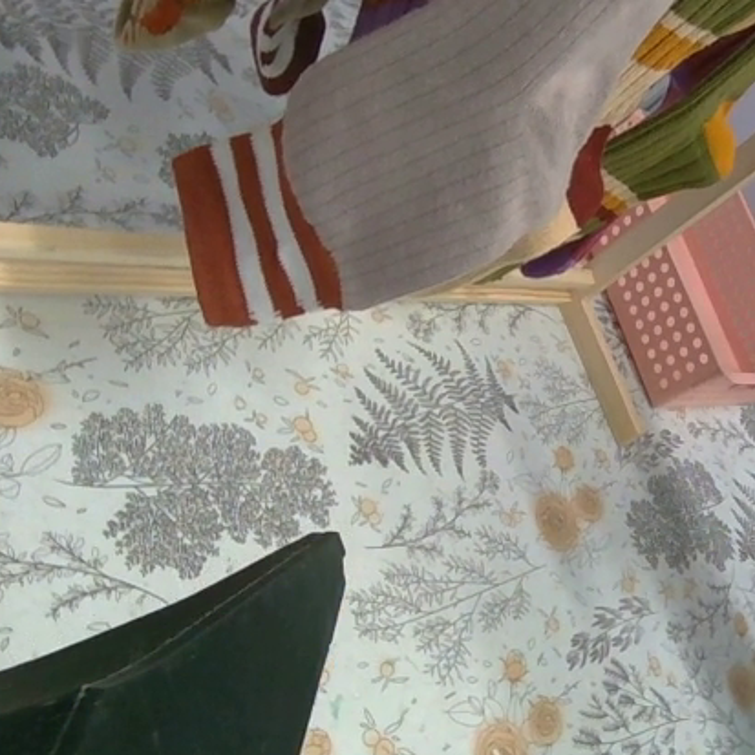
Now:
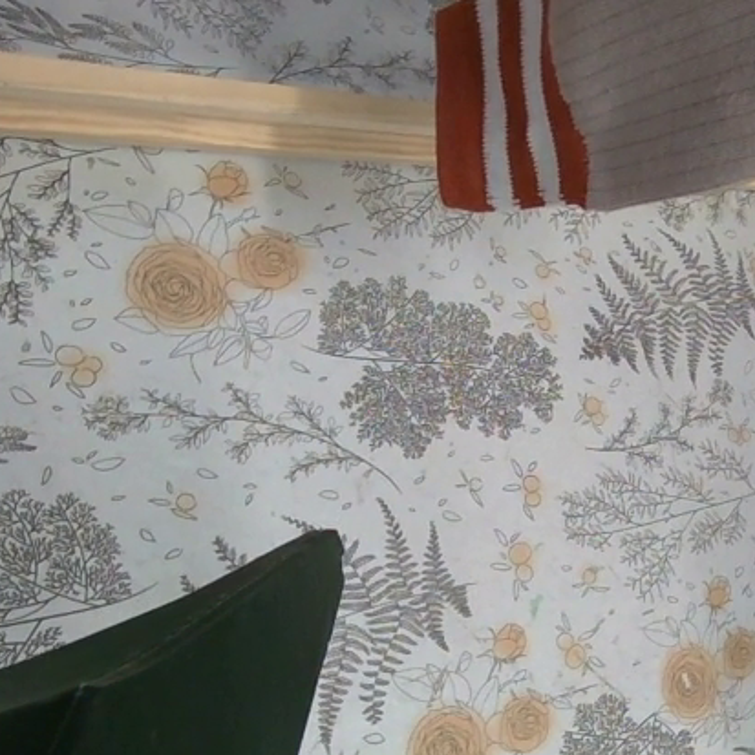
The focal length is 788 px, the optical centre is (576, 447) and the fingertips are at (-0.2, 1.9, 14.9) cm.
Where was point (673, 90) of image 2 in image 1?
[402, 206]
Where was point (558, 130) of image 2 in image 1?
[307, 249]
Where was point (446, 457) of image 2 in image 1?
[225, 573]
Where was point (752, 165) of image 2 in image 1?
[476, 258]
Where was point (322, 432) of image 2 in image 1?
[86, 564]
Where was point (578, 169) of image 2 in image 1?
[330, 278]
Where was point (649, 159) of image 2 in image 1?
[392, 263]
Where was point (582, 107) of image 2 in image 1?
[326, 227]
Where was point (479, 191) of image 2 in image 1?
[240, 307]
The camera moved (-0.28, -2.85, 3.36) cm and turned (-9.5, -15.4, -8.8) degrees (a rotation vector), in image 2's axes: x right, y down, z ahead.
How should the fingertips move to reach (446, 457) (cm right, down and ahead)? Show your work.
In image 1: (225, 573)
Lens distortion: small
With the camera's turn undone = (225, 573) rotated by (9.5, 15.4, 8.8) degrees = (454, 402)
Disparity in y = 402 - 457 = -55 px
Pixels from centre = 402 - 447 = -45 px
Depth = (focal length * move down - pixels from centre * move ahead) / disparity = (788 * (-2.85) - (-45) * 3.36) / (-55) = (-2245.8 - (-151.2)) / (-55) = -2094.6 / (-55) = 38.1 cm
Right of the camera = (x - centre x) * depth / focal length = (446 - 576) * 38.1 / 788 = -6.3 cm
Down from the camera = (y - centre y) * depth / focal length = (457 - 447) * 38.1 / 788 = 0.5 cm
From the fingertips = (right, down, depth) - fingertips = (-6.3, 0.5, 38.1) - (-0.2, 1.9, 14.9) = (-6.1, -1.4, 23.2) cm
Is that point where the fingertips would close? no
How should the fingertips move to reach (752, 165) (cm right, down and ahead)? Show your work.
In image 1: (476, 258)
Lens distortion: small
With the camera's turn undone = (476, 258) rotated by (9.5, 15.4, 8.8) degrees = (732, 113)
Disparity in y = 113 - 165 = -52 px
Pixels from centre = 113 - 447 = -334 px
Depth = (focal length * move down - pixels from centre * move ahead) / disparity = (788 * (-2.85) - (-334) * 3.36) / (-52) = (-2245.8 - (-1122.24)) / (-52) = -1123.56 / (-52) = 21.6 cm
Right of the camera = (x - centre x) * depth / focal length = (752 - 576) * 21.6 / 788 = 4.8 cm
Down from the camera = (y - centre y) * depth / focal length = (165 - 447) * 21.6 / 788 = -7.7 cm
From the fingertips = (right, down, depth) - fingertips = (4.8, -7.7, 21.6) - (-0.2, 1.9, 14.9) = (5.0, -9.6, 6.7) cm
Is that point where the fingertips would close? no
